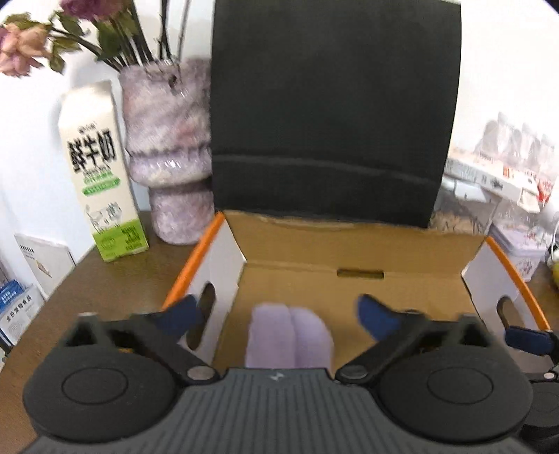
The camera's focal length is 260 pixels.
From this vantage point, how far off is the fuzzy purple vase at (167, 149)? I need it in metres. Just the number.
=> 0.254
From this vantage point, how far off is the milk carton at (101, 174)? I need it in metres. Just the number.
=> 0.251
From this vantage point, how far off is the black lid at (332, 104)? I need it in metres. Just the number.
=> 0.222
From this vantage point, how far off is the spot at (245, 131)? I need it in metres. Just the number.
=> 0.251
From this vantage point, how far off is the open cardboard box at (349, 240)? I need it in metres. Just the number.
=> 0.273
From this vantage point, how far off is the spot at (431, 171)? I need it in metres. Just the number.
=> 0.231
